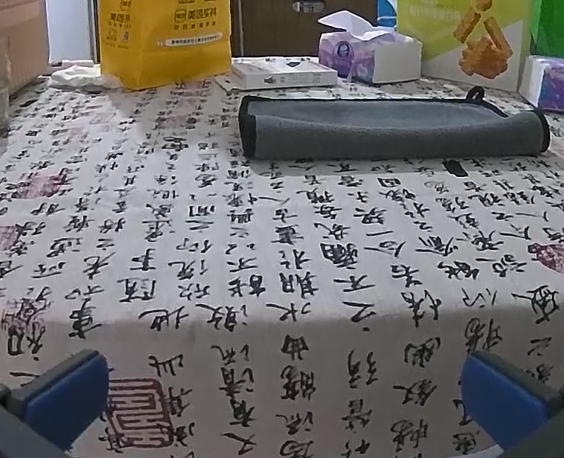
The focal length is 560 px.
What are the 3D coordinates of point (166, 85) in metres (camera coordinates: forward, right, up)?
(0.749, -0.162, 0.201)

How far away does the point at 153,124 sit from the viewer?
56.7cm

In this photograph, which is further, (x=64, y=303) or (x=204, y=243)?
(x=204, y=243)

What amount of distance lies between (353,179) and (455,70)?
1.511 feet

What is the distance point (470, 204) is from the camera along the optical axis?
0.390m

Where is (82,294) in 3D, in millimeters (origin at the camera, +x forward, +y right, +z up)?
(284, -107, -35)

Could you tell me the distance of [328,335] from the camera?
10.54 inches

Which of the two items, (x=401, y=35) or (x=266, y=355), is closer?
(x=266, y=355)

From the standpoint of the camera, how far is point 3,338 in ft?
0.856

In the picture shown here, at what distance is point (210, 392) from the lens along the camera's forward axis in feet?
0.913

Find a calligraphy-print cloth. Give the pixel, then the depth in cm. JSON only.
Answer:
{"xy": [290, 244], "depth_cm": 33.6}

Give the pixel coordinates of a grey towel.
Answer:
[391, 128]

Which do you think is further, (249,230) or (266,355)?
(249,230)

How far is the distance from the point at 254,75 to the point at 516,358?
0.528 meters

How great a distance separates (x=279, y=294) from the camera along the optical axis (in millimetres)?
285

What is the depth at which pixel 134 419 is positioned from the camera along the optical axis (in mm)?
282

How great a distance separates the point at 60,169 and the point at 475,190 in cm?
34.2

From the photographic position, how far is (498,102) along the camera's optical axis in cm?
67.7

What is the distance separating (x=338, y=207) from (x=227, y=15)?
20.01 inches
